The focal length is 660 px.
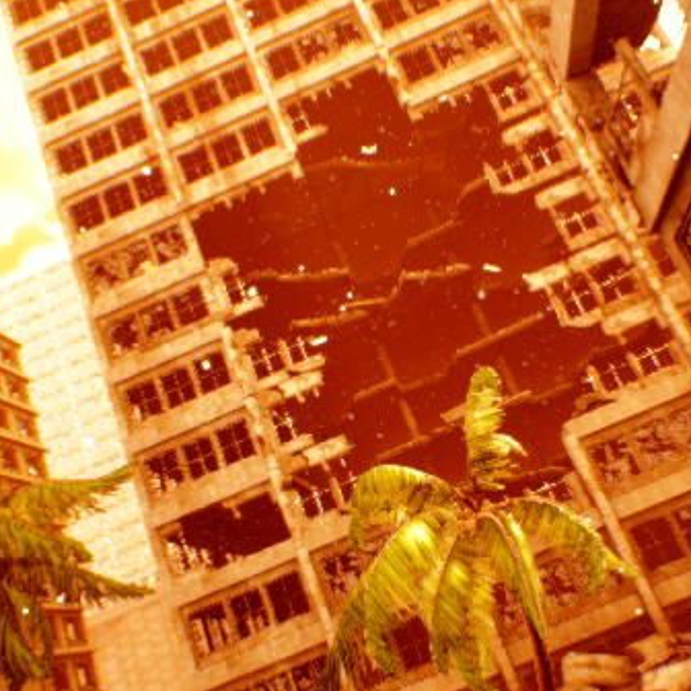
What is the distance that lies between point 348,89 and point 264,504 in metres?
17.6

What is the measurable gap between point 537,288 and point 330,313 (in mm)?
12994

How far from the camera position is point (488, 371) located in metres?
10.9

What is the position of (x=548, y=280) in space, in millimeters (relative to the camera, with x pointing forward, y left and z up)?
(24050, -7487, 2251)

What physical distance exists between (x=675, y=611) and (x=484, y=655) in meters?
11.0

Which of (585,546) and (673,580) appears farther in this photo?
(673,580)

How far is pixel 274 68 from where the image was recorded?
100 ft

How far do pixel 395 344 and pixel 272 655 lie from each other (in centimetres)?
1639

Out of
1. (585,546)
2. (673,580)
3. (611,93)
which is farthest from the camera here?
(611,93)

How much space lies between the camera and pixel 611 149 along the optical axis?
441 inches

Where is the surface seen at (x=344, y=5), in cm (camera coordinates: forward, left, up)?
(3071, -18, 1420)

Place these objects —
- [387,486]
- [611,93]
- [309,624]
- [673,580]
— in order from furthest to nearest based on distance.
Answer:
[611,93] > [309,624] > [673,580] > [387,486]

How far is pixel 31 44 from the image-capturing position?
34.3 metres

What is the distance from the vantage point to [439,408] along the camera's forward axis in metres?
34.2

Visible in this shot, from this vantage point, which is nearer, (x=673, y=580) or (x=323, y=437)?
(x=673, y=580)

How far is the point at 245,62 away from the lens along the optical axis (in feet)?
102

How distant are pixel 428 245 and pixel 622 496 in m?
15.9

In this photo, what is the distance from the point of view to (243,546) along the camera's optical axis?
3137 centimetres

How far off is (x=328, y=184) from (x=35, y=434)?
3237 centimetres

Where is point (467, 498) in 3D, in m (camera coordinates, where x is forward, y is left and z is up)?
(11.39, -2.22, -2.78)

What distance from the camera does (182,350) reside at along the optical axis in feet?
86.5

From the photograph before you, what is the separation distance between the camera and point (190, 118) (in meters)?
33.3

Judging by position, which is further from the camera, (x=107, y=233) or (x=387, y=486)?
(x=107, y=233)
